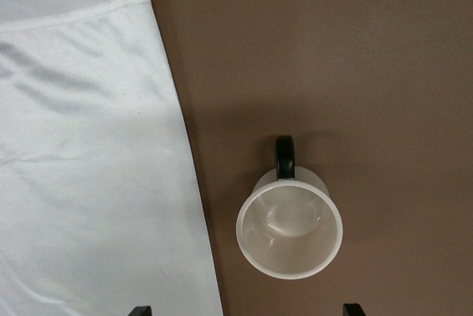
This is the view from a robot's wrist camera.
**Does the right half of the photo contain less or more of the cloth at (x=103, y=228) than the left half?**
Less.

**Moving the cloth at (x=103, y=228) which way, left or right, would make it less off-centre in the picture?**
Right.

